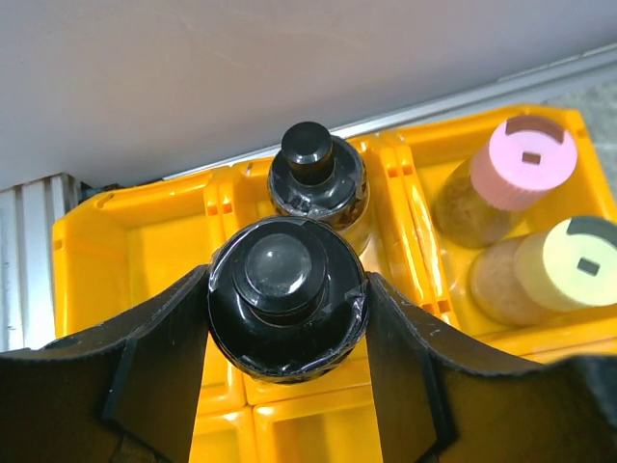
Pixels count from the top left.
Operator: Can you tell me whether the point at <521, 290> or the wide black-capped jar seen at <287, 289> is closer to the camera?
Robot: The wide black-capped jar seen at <287, 289> is in front.
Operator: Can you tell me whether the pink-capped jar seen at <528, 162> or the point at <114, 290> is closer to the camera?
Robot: The pink-capped jar seen at <528, 162> is in front.
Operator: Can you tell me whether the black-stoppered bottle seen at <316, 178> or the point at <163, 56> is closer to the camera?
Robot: The black-stoppered bottle seen at <316, 178> is in front.
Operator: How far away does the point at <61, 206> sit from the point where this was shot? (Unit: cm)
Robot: Roughly 35.3 cm.
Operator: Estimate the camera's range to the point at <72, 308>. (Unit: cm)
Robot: Estimated at 25.0 cm.
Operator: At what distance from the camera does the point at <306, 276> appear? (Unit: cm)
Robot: Depth: 11.3 cm.
